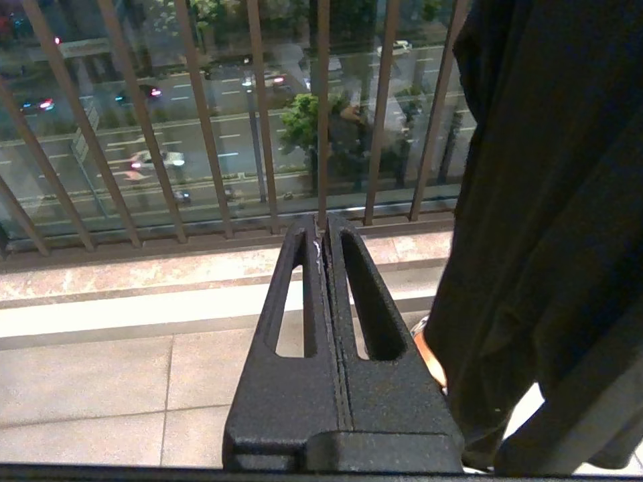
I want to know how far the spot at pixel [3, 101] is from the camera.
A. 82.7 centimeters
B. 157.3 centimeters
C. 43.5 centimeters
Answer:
A.
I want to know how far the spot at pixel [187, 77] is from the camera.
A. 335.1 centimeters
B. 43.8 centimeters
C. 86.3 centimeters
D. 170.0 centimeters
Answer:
C.
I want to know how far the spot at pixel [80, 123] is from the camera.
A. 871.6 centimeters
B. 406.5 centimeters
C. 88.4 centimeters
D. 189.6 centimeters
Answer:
C.
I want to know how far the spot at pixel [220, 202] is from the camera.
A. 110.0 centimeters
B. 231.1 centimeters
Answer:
A.
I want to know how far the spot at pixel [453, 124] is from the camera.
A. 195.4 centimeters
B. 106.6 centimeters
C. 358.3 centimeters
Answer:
B.
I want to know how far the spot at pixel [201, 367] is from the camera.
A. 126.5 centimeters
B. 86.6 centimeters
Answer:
A.
